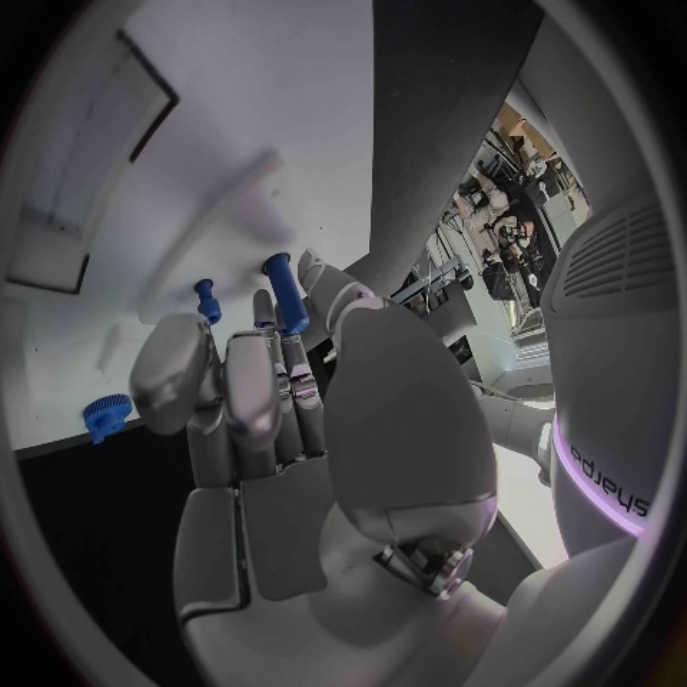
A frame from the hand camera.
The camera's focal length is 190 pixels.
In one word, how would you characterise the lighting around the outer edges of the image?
Dark
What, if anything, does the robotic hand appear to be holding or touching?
A blue cylindrical object
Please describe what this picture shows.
A fisheye view shows a grey robotic hand reaching over a white work surface with several blue parts on it, while a cluttered room is visible in the background.
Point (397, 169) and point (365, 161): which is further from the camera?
point (397, 169)
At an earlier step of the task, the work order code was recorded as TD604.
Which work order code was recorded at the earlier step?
TD604
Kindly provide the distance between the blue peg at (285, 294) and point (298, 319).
1.6cm
